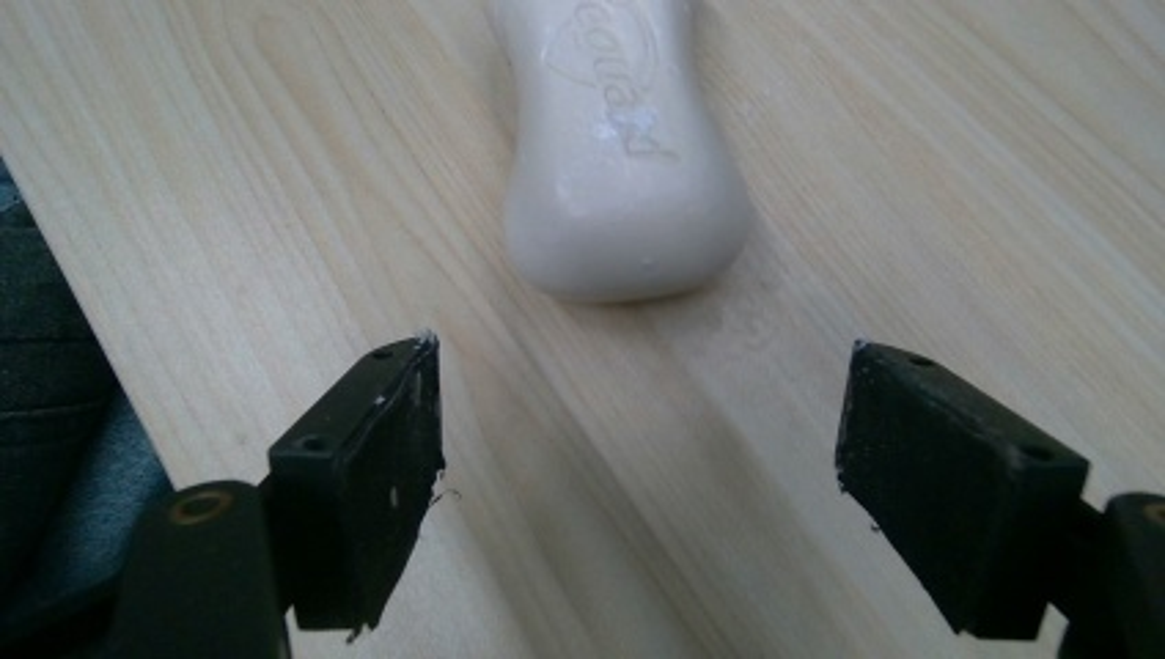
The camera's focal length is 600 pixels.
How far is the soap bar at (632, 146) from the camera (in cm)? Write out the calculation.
Real span ≈ 4.2 cm
Edge pixels: (515, 154), (724, 141)
Span in the image = sqrt((724 - 515)^2 + (154 - 141)^2) = 209 px
Distance = focal length * real span / span in the image = 600 * 4.2 / 209 = 12.1 cm
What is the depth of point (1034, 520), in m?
0.063
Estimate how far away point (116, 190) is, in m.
0.145
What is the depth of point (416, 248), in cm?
14.2
